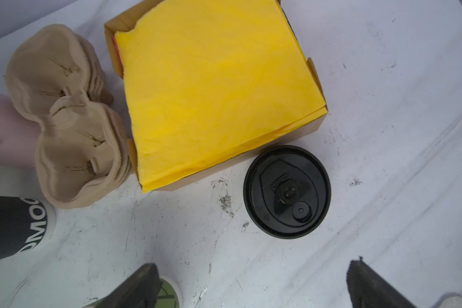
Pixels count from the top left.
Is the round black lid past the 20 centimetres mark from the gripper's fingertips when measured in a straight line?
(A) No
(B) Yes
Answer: A
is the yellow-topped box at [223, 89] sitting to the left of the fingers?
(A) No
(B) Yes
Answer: B
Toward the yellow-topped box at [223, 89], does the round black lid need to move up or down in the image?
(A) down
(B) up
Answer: B
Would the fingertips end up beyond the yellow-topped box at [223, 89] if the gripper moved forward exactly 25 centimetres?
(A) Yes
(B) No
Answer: A
